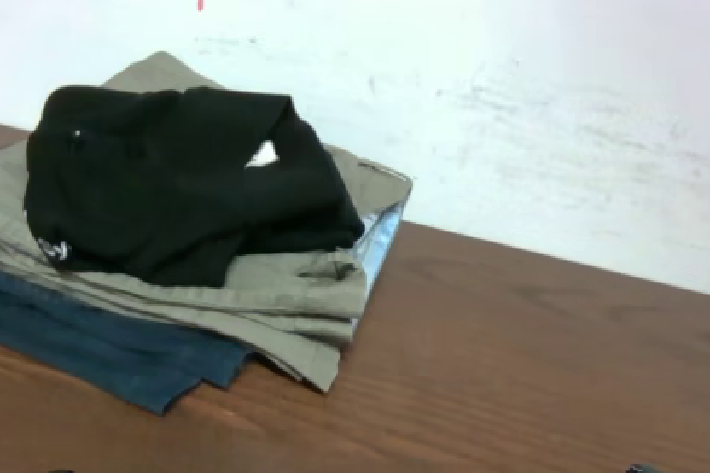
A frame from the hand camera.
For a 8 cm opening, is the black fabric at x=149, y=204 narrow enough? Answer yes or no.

no

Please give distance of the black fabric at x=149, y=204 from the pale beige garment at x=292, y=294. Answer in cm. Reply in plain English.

Roughly 10.2 cm.

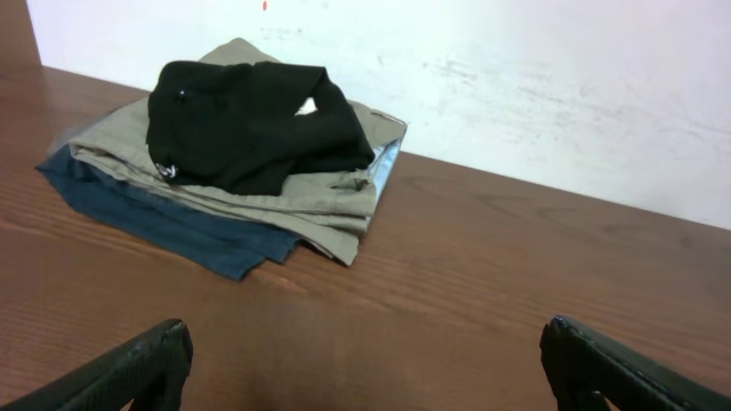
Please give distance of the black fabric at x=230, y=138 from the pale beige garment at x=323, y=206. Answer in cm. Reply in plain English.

Roughly 10.4 cm.

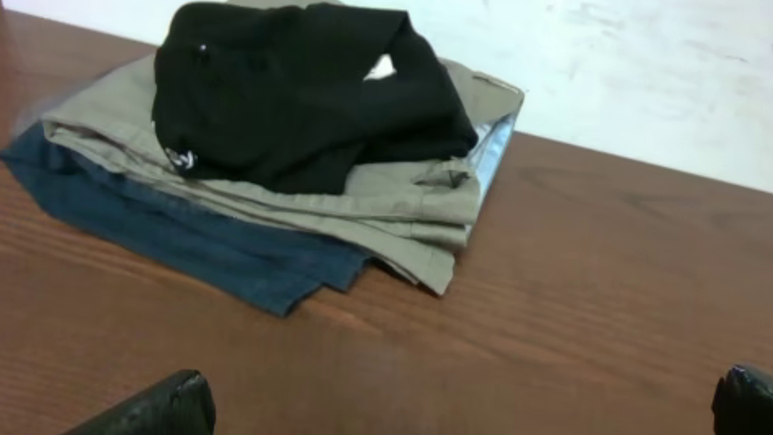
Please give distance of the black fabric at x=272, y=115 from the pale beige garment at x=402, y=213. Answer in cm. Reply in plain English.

Roughly 10.3 cm.

